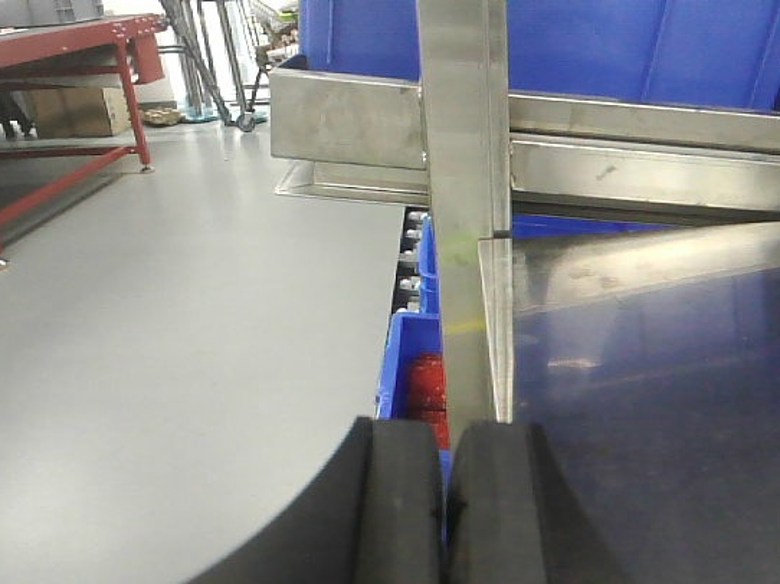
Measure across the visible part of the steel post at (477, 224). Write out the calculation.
Physical size ≈ 6.1 cm
Opposite edges: (434, 226), (509, 223)
Apparent size = √((509 - 434)² + (226 - 223)²) = 75 px
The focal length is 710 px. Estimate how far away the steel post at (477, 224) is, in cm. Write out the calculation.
Depth = focal length · physical size / apparent size = 710 · 6.1 / 75 = 57.7 cm
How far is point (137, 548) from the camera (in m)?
1.13
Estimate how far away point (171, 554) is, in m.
1.13
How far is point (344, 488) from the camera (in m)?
0.10
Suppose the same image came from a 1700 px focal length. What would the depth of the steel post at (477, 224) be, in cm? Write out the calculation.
Depth = focal length · physical size / apparent size = 1700 · 6.1 / 75 = 138.3 cm
